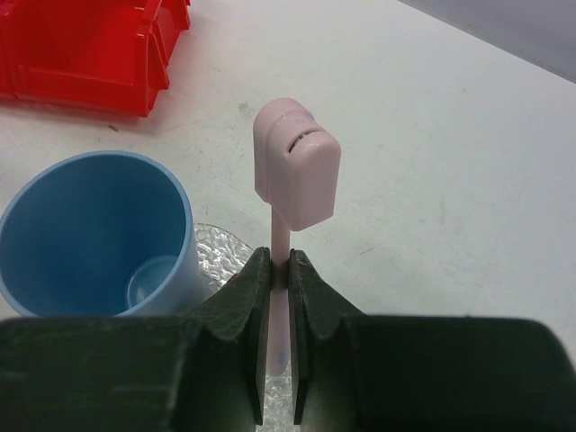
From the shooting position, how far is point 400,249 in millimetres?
306

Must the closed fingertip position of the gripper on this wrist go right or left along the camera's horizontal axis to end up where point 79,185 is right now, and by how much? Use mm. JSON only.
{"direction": "left", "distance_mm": 106}

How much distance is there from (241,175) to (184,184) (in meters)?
0.052

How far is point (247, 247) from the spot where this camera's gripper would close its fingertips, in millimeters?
151

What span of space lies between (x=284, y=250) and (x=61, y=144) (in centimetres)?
30.3

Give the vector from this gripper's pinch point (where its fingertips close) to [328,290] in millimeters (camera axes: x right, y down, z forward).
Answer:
(15, 2, -51)

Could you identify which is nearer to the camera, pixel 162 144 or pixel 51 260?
pixel 51 260

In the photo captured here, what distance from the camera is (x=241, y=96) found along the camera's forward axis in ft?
1.200

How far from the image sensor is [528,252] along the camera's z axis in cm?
31.2

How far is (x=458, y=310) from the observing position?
0.942 feet

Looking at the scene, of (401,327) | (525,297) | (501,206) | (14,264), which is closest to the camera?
(401,327)

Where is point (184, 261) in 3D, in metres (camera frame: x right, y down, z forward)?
(-0.046, 0.021, 0.160)

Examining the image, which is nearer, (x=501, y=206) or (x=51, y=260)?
(x=51, y=260)

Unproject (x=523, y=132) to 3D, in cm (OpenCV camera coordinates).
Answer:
(25.0, -8.6, 36.9)

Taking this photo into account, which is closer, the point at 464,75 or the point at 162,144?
the point at 162,144

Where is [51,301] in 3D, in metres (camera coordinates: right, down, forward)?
(-0.115, 0.043, 0.171)

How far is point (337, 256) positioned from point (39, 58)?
326mm

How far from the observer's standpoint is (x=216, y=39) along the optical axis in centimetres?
39.8

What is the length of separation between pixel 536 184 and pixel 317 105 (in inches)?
9.06

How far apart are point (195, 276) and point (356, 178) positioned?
7.57 inches

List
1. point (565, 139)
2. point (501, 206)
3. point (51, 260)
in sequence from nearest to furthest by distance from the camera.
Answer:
1. point (51, 260)
2. point (501, 206)
3. point (565, 139)

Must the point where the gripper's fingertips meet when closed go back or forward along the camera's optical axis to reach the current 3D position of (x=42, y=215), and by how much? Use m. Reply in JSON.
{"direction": "forward", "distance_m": 0.027}

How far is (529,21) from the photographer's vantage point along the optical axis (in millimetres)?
424

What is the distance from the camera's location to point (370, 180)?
333mm

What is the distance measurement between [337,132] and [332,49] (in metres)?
0.117

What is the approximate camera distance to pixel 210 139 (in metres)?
0.342

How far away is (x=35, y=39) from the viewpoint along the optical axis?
1.031 ft
